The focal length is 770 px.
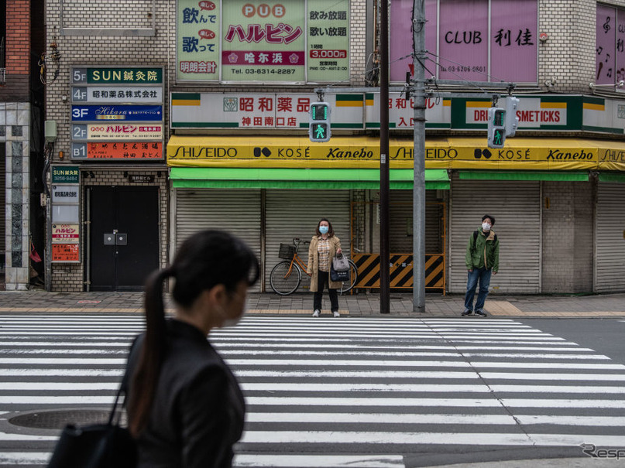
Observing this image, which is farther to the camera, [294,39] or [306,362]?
[294,39]

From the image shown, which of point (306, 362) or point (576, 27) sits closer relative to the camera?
point (306, 362)

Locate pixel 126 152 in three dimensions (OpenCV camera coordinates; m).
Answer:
(-4.64, -2.05, 19.19)

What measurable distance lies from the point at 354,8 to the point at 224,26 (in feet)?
10.9

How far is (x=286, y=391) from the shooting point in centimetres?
812

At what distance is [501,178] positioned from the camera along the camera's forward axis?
60.4ft

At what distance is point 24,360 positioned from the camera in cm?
978

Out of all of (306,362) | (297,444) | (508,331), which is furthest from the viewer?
(508,331)

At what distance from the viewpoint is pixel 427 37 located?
63.7 feet

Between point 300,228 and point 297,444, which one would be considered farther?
point 300,228

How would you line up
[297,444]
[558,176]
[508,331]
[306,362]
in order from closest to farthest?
[297,444]
[306,362]
[508,331]
[558,176]

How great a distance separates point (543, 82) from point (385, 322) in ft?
28.6

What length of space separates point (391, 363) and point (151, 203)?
36.8 ft

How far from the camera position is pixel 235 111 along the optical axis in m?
19.3

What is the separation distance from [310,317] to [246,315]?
1320 mm

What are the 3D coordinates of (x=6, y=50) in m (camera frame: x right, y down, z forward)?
(-7.68, -4.61, 19.37)

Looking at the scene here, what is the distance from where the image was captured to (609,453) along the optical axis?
6.13m

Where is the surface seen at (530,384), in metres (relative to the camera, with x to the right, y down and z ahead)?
(2.47, 1.71, 8.66)

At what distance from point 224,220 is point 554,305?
27.2 feet

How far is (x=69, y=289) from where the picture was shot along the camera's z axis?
19419mm

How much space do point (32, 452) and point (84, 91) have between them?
48.0 feet

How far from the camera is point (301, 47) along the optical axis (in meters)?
19.5

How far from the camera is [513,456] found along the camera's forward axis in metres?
6.06
